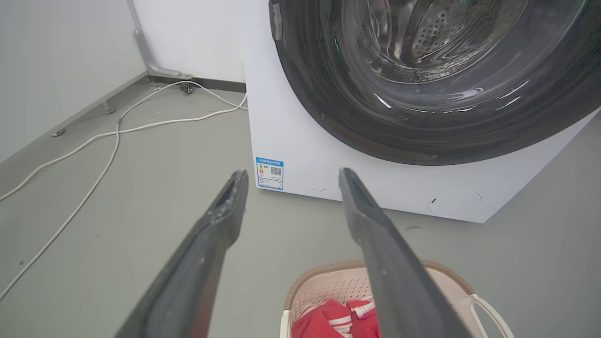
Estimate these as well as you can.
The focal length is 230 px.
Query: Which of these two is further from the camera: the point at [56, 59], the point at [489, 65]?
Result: the point at [56, 59]
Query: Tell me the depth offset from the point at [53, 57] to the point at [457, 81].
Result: -330 mm
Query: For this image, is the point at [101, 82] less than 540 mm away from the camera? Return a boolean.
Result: false
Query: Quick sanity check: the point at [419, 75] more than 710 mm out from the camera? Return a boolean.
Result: false
